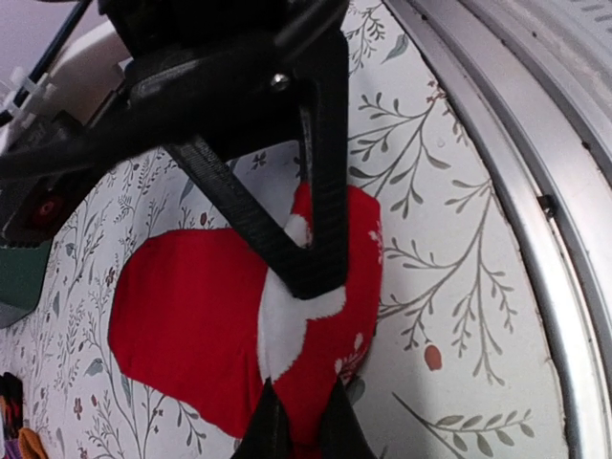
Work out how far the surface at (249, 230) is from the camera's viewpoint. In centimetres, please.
Roughly 9.2 cm
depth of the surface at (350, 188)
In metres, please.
Roughly 0.108 m
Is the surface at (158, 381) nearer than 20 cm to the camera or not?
Yes
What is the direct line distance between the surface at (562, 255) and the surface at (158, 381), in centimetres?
Roughly 18.0 cm
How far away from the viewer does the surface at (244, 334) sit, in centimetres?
Roughly 12.5 cm
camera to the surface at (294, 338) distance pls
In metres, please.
Roughly 0.083 m
